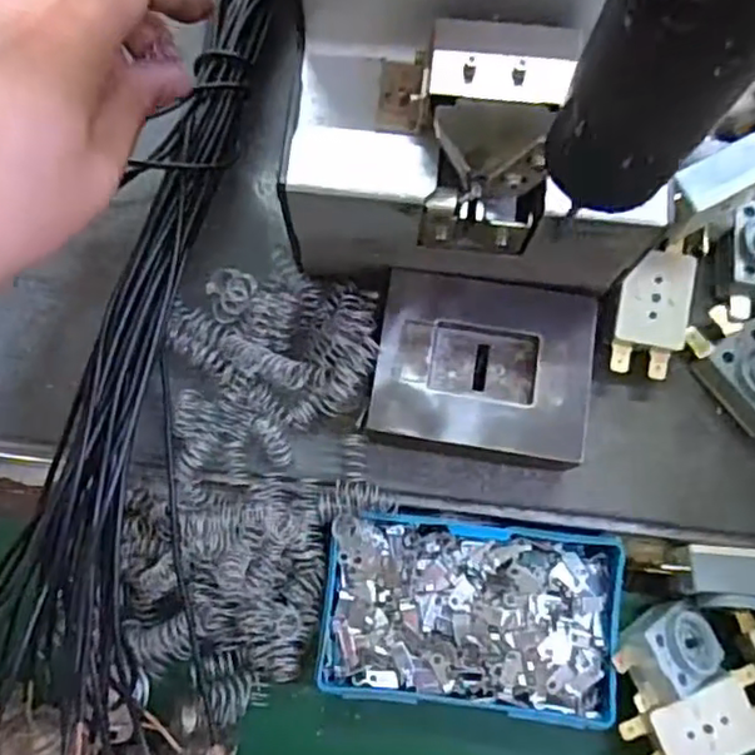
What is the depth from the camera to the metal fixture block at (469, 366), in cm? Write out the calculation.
Edges: (379, 348), (591, 382)
Real span across the line of sight ≈ 8.5 cm
Span in pixels = √((591 − 379)² + (382 − 348)²) = 215 px
Focal length ≈ 740 px
Depth = focal length × real span ÷ span in pixels = 740 × 8.5 ÷ 215 = 29.3 cm
